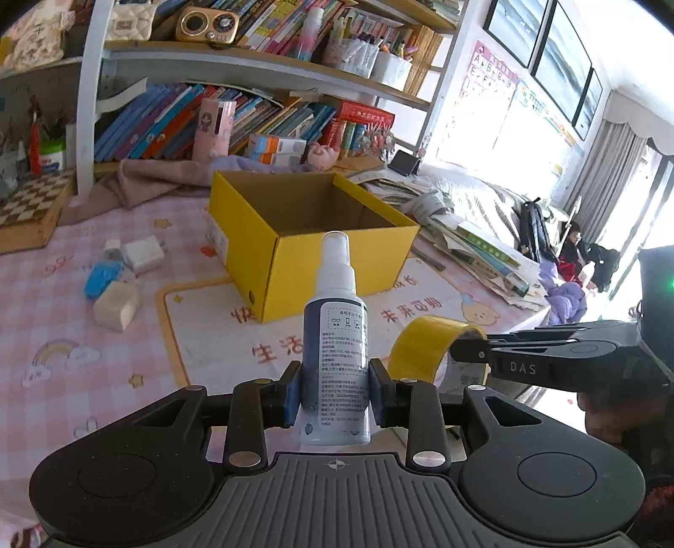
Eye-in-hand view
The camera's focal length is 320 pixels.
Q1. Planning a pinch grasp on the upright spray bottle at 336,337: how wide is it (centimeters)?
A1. 2.8 cm

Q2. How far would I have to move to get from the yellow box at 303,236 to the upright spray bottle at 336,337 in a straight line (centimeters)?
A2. 20.8 cm

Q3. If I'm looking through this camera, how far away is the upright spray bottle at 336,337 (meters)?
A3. 0.132 m

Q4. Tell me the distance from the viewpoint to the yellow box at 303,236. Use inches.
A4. 12.7 in

